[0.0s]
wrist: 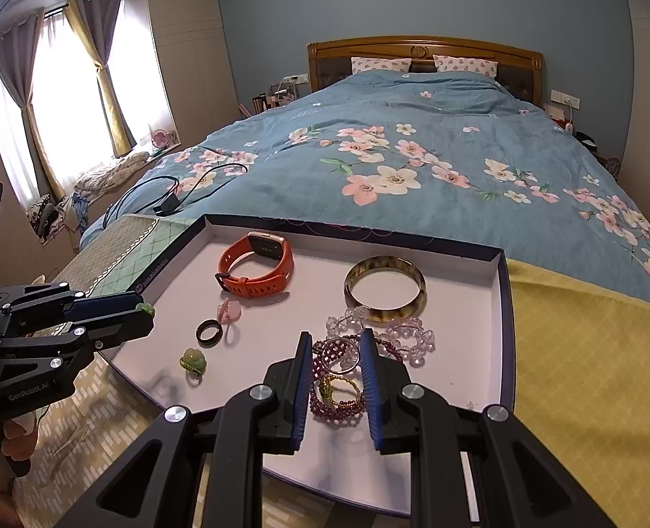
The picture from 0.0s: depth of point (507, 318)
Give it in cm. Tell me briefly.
Approximately 14.5 centimeters.
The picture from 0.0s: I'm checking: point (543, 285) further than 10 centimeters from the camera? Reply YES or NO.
YES
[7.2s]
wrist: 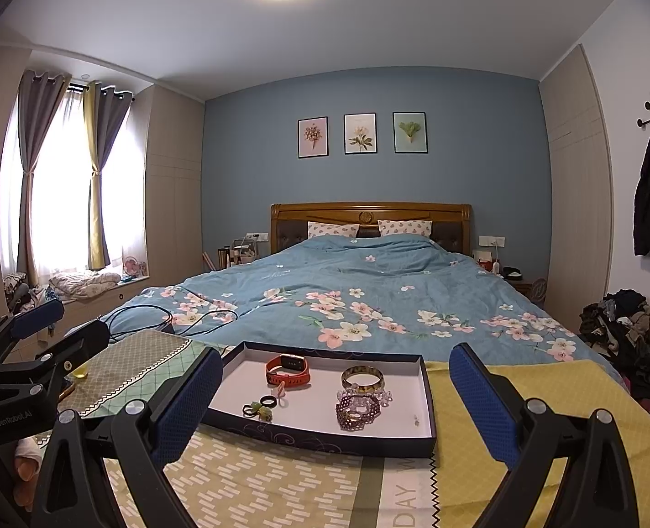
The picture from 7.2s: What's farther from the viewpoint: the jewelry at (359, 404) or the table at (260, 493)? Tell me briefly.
I'd go with the jewelry.
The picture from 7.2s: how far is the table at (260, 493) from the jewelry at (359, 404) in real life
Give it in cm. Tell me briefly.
Estimated: 17.5 centimeters.
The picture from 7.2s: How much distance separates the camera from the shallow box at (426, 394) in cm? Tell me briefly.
Looks like 31.4 centimeters.
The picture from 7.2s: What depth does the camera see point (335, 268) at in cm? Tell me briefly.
145.3 centimeters.
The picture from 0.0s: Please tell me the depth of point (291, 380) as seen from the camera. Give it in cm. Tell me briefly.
Around 8.6 centimeters.
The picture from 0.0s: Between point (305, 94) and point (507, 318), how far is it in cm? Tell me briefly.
Estimated: 255.0 centimeters.
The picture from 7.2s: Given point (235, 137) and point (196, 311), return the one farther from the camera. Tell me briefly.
Point (235, 137) sits farther back.
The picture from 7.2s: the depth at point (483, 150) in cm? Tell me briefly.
Estimated at 204.6 centimeters.
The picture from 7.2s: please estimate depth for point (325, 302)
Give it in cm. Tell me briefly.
About 89.8 centimeters.
